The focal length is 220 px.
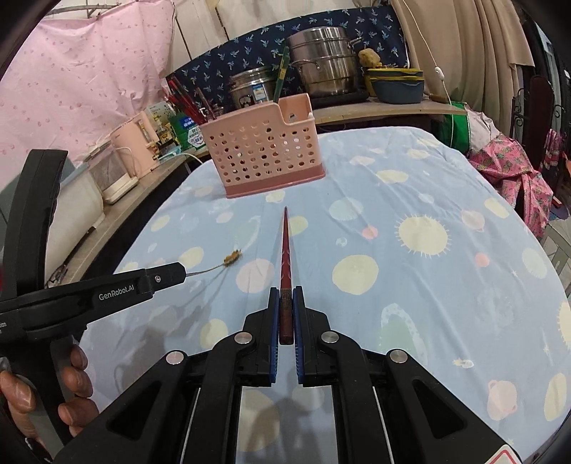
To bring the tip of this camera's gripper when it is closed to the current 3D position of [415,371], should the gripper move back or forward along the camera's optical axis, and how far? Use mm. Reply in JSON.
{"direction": "back", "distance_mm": 76}

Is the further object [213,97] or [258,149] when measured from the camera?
[213,97]

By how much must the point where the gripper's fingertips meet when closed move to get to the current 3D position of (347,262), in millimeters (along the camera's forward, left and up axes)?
(89, -60, 14)

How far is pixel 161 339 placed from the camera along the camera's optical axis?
0.655 ft

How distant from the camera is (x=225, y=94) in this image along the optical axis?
1104 mm

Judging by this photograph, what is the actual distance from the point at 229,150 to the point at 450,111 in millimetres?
763

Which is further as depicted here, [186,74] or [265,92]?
[186,74]

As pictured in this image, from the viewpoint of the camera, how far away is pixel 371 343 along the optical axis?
0.152 metres

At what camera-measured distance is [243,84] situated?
820 millimetres

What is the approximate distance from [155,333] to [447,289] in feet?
1.015

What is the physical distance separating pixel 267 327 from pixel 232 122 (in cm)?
31.4

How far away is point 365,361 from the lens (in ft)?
0.206

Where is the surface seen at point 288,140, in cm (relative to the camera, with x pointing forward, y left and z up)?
(32.5, -0.3, 15.8)

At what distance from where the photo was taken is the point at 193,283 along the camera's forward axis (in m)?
0.255

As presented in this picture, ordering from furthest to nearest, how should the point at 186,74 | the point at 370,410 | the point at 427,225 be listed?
the point at 186,74 > the point at 427,225 > the point at 370,410

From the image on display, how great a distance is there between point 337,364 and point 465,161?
1.490 feet

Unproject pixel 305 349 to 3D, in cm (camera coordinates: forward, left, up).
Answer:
(7.2, -0.7, -3.9)

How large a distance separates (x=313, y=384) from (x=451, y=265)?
0.192m

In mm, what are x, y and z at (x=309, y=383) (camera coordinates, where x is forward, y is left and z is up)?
(63, -8, -48)

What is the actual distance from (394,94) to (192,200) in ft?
2.534

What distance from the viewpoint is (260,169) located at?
14.04 inches

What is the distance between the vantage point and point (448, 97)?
0.574 metres

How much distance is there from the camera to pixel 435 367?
118 mm

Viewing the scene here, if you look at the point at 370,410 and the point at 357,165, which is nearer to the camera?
the point at 370,410

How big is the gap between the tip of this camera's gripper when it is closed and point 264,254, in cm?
13.6

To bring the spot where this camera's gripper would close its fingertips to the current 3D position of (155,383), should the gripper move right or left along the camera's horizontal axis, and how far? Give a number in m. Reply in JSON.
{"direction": "left", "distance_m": 0.042}

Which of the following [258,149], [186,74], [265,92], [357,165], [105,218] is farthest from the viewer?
[186,74]
